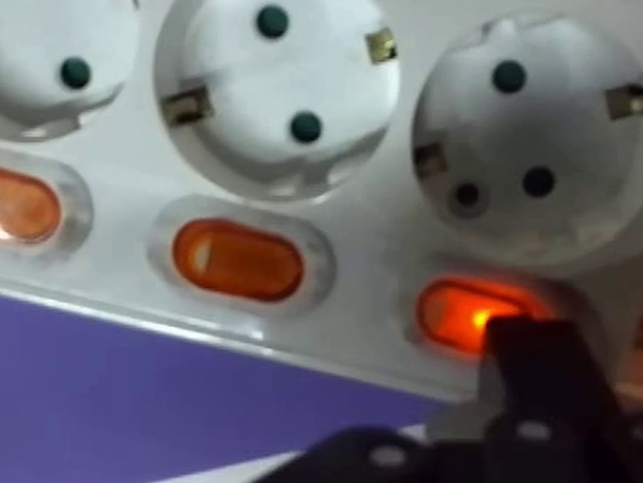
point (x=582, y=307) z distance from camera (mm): 171
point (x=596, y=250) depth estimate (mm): 168
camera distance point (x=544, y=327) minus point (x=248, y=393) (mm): -57
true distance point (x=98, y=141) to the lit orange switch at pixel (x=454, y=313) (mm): 65
